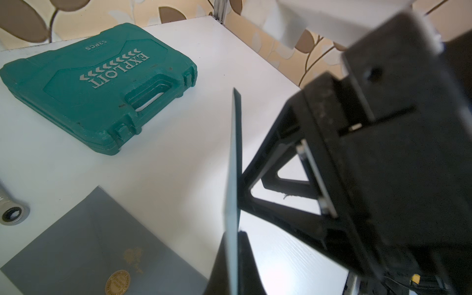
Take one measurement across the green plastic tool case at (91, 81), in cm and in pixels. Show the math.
Actual size ≈ 24.1 cm
Edges: (49, 119), (147, 32)
Apparent size = √((147 − 49)² + (119 − 32)²) = 131 px
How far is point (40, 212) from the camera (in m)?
0.211
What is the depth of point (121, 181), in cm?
25.2
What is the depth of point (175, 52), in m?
0.352
